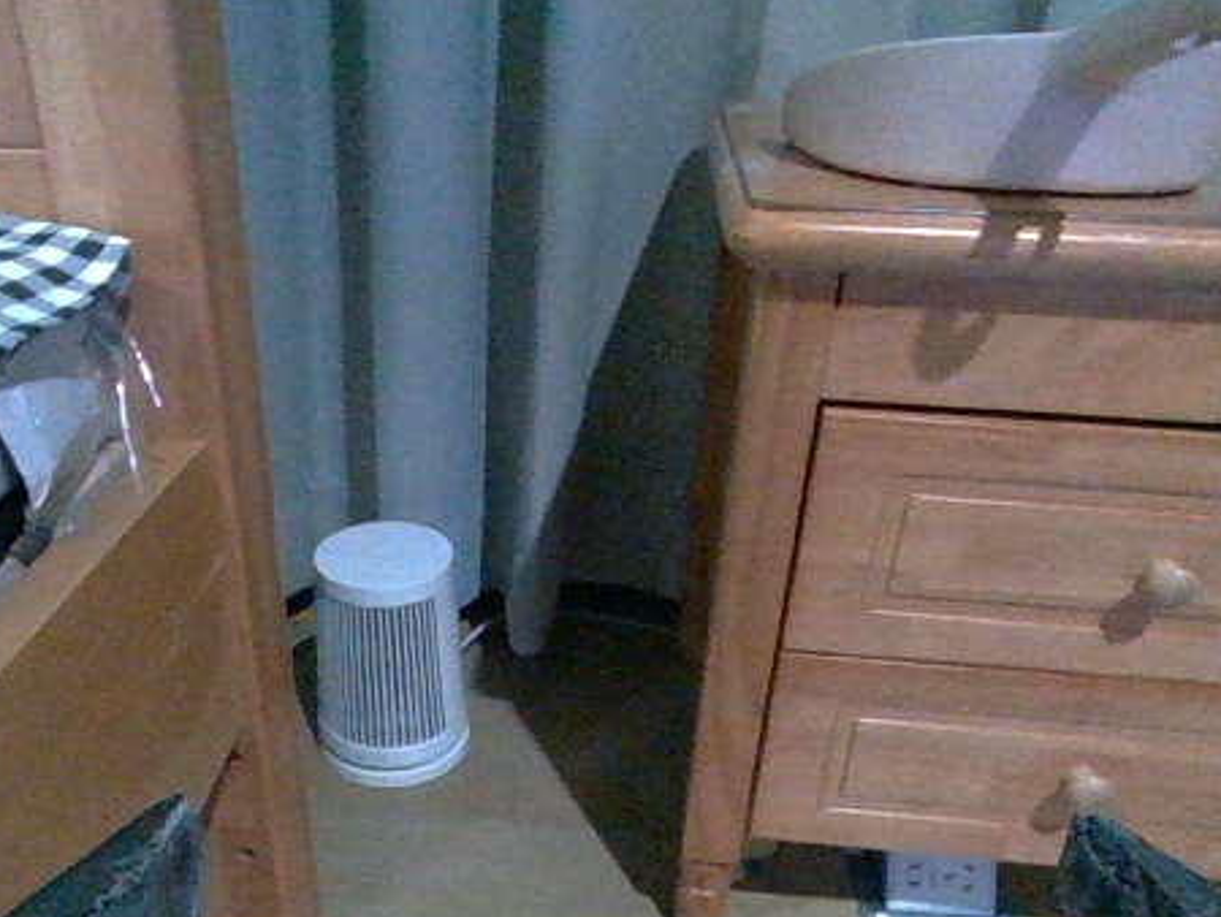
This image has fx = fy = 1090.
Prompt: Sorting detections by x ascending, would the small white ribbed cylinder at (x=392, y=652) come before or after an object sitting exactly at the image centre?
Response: before

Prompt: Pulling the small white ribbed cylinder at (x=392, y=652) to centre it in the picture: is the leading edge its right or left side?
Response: right

